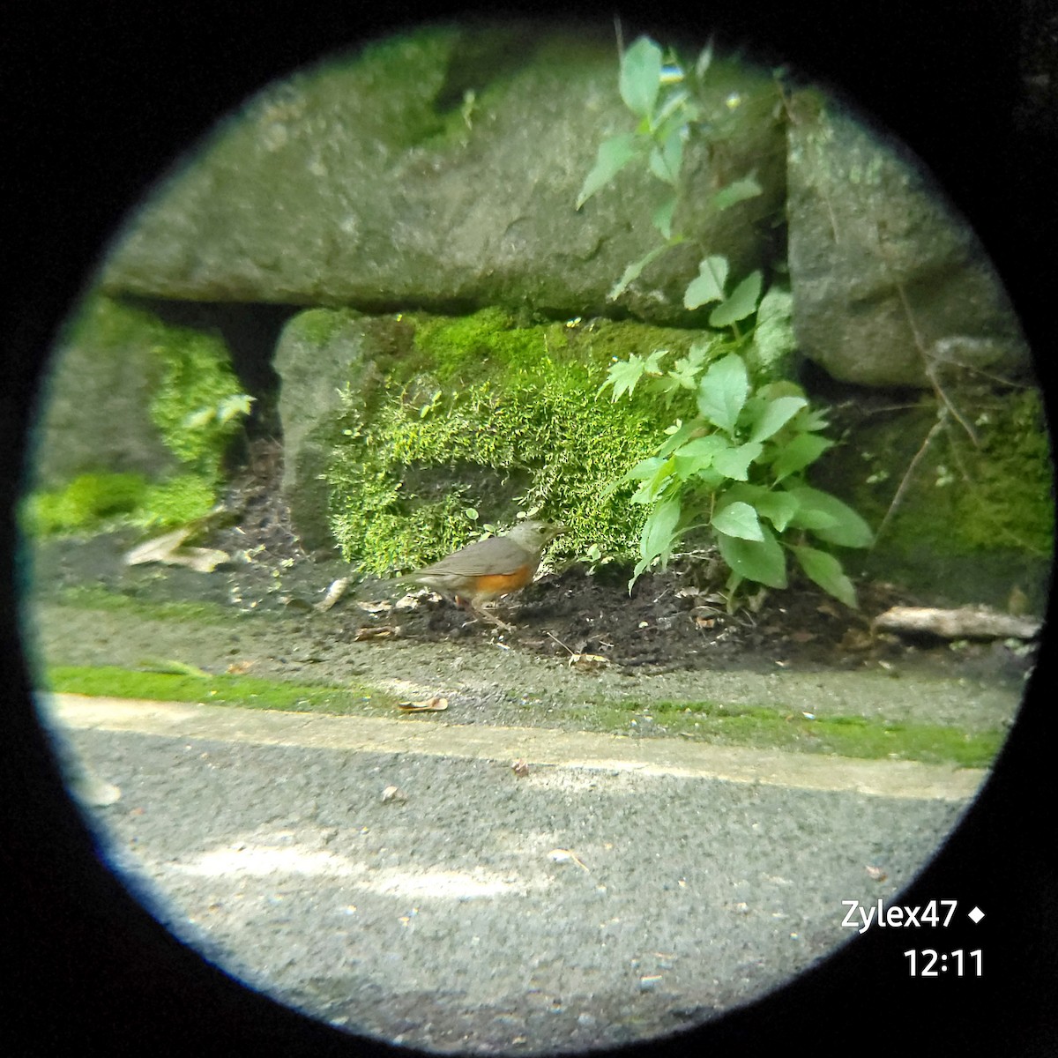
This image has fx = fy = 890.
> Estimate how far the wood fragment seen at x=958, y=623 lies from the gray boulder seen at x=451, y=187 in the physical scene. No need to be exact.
1.0 meters
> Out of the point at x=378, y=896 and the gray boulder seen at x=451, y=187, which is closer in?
the point at x=378, y=896
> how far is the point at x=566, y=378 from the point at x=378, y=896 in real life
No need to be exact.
0.8 meters
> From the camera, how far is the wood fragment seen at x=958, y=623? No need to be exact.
1.1 meters
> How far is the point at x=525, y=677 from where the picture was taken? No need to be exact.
1.1 meters
